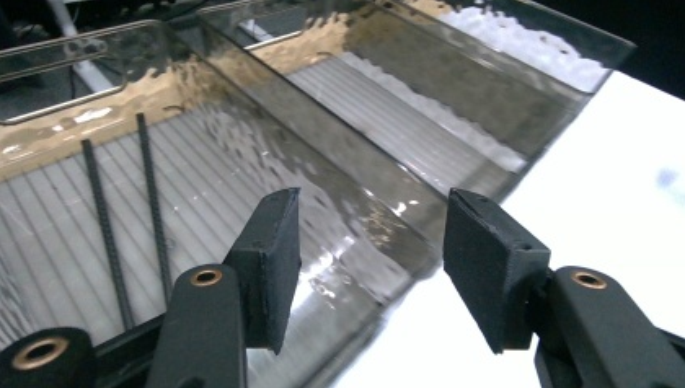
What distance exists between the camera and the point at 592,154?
0.353m

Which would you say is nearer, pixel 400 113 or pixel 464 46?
pixel 464 46

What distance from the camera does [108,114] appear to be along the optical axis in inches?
10.63

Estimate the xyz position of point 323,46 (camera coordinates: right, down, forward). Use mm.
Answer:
(-21, -163, 390)

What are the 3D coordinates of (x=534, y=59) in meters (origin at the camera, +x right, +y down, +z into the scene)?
(0.231, -0.162, 0.423)

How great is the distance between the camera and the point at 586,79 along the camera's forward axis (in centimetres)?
38.9

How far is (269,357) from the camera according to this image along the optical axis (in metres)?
0.192

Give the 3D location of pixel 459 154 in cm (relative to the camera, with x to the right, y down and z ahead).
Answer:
(10.6, -3.6, 32.1)

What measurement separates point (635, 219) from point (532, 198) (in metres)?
0.092

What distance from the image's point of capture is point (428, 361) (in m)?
0.205

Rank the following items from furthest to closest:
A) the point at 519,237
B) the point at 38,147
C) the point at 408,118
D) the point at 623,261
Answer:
the point at 408,118 → the point at 623,261 → the point at 38,147 → the point at 519,237

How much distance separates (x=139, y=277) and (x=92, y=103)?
0.470 feet

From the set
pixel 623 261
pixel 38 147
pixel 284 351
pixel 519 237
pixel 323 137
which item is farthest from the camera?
pixel 623 261

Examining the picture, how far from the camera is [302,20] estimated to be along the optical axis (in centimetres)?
35.9

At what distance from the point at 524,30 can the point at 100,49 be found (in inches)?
16.96

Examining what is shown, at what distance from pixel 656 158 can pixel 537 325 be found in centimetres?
41.2

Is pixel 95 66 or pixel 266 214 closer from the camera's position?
pixel 266 214

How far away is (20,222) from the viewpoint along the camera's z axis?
8.71 inches

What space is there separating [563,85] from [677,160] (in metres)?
0.198

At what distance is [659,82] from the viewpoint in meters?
0.561

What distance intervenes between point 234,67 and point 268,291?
0.229m

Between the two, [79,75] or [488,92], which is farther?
[488,92]

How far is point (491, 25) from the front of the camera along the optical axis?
0.440 meters
